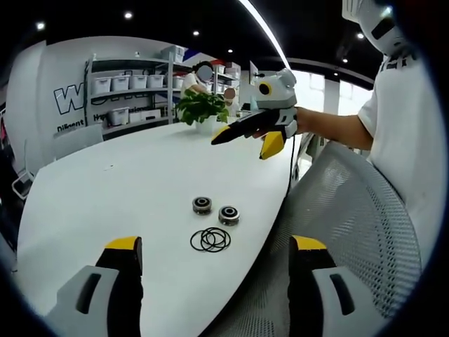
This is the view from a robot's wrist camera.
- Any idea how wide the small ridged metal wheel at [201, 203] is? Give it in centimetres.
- 3.9 cm
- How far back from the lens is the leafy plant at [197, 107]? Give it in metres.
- 0.861 m
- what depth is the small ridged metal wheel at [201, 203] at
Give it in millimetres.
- 301 mm
